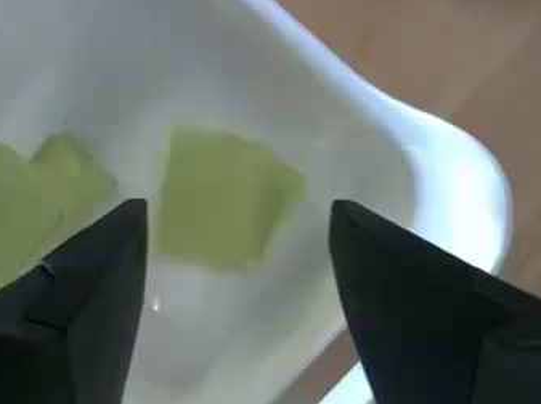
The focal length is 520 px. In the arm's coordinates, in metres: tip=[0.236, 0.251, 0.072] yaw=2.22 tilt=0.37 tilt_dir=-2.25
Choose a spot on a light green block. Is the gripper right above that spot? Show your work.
Light green block: pixel (233, 188)
Spot straight below the gripper: (248, 198)
Error right in the picture ≈ -0.005 m
Error up in the picture ≈ 0.004 m
Picture right, in the arm's axes = (cos(yaw), sin(yaw)) = (cos(2.22), sin(2.22)) = (-0.605, 0.797)
Picture up, in the arm's axes = (-sin(yaw), cos(yaw)) = (-0.797, -0.605)
Move = error right × picture right + error up × picture up = -0.005 × (-0.605, 0.797) + 0.004 × (-0.797, -0.605) = (0.000, -0.006) m
Goal = tip + move = (0.236, 0.251) + (0.000, -0.006) = (0.236, 0.245) m
Distance to move = √(0.000² + (-0.006)²) = 0.006 m
Lined up (within 0.02 m)? 0.006 < 0.02, so yes
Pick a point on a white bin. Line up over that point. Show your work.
White bin: pixel (8, 8)
Spot straight below the gripper: (248, 198)
Error right in the picture ≈ -0.089 m
Error up in the picture ≈ 0.068 m
Picture right, in the arm's axes = (cos(yaw), sin(yaw)) = (cos(2.22), sin(2.22)) = (-0.605, 0.797)
Picture up, in the arm's axes = (-sin(yaw), cos(yaw)) = (-0.797, -0.605)
Move = error right × picture right + error up × picture up = -0.089 × (-0.605, 0.797) + 0.068 × (-0.797, -0.605) = (0.000, -0.112) m
Goal = tip + move = (0.236, 0.251) + (0.000, -0.112) = (0.236, 0.139) m
Distance to move = √(0.000² + (-0.112)²) = 0.112 m
Already lined up (within 0.02 m)? 0.112 ≥ 0.02, so no
